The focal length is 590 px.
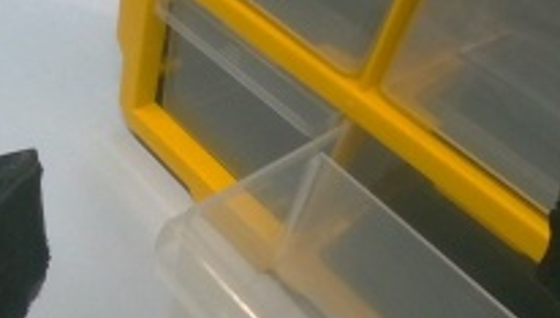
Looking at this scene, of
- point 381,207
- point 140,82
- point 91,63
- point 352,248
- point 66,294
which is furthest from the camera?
point 91,63

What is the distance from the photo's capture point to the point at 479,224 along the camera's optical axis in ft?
0.719

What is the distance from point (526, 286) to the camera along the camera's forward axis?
213 millimetres

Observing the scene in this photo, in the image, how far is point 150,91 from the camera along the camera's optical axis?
334 mm

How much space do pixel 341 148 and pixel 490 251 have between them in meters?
0.068

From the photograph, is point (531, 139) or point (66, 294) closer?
point (531, 139)

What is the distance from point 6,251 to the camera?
71 mm

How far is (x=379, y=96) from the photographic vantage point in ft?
0.758

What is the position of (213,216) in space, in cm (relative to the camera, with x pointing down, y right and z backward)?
(1.9, -2.2, -19.6)

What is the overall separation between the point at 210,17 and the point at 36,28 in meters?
0.194

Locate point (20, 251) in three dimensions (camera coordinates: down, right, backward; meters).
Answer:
(0.012, -0.034, -0.075)

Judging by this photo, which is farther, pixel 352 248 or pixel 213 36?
pixel 213 36

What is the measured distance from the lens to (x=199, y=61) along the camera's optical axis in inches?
11.71

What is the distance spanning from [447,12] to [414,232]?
77mm

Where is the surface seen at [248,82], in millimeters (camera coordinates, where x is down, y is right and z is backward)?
(-34, -14, -262)

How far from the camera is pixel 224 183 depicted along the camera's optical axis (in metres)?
0.311

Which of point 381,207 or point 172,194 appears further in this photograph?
point 172,194

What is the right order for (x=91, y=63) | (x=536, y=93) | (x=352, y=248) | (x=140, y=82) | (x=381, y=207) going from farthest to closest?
1. (x=91, y=63)
2. (x=140, y=82)
3. (x=352, y=248)
4. (x=381, y=207)
5. (x=536, y=93)

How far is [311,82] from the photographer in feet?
0.799

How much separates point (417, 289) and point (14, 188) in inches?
7.09

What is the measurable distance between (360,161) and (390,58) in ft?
0.144

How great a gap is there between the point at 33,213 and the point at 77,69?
33.2 cm

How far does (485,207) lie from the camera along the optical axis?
8.29 inches
